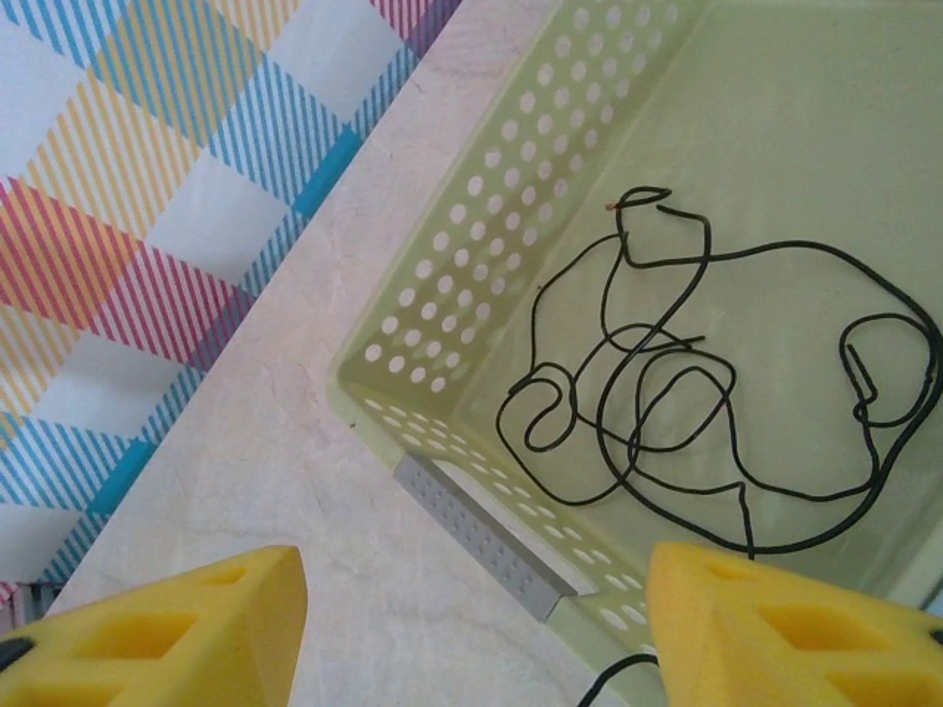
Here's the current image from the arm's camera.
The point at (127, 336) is 4cm above the table.
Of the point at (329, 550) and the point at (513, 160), the point at (513, 160) is higher.
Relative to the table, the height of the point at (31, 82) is 18cm.
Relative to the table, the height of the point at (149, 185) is 9cm.
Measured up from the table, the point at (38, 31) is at 19cm.
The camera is 25cm above the table.
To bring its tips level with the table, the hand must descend 16cm.
